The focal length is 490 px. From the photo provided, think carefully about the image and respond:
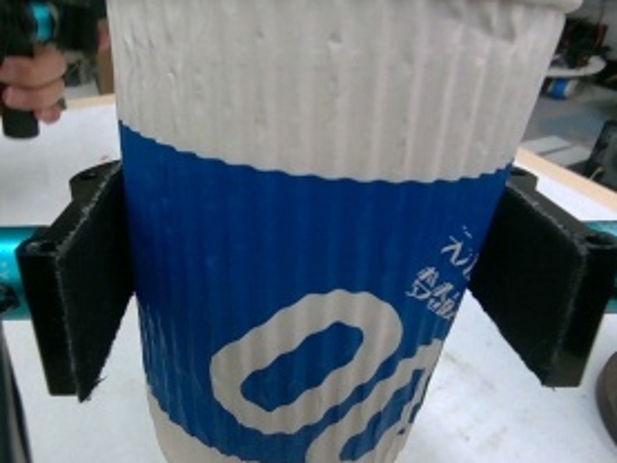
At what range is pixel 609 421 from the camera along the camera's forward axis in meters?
0.249

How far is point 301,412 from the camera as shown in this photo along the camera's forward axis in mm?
82

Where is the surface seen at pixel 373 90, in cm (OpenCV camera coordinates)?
(0.7, -1.6, 5.6)

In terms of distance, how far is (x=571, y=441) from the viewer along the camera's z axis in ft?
0.800

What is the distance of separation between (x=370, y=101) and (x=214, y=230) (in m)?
0.027

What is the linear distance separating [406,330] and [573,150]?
1907 millimetres

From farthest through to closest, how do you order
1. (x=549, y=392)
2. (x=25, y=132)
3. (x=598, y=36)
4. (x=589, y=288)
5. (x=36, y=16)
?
(x=598, y=36), (x=25, y=132), (x=549, y=392), (x=36, y=16), (x=589, y=288)

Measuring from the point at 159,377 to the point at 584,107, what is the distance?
117.39 inches

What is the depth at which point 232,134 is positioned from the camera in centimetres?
5.9

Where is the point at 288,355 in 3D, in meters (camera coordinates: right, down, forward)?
(-0.003, 0.019, 0.076)

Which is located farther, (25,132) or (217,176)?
(25,132)

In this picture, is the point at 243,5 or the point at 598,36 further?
the point at 598,36

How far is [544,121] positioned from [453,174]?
2.649 meters

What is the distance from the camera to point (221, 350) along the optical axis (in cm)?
7.7

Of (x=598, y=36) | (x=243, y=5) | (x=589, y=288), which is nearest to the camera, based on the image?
(x=243, y=5)

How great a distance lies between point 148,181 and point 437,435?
0.213m

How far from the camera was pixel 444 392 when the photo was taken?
0.257m

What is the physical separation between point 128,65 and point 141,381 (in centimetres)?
20.9

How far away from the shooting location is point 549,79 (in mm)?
2742

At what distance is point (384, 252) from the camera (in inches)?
2.69

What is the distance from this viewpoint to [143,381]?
0.240m

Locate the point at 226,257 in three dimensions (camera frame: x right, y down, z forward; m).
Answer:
(-0.012, 0.004, 0.068)

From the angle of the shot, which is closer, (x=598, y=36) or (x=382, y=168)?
(x=382, y=168)
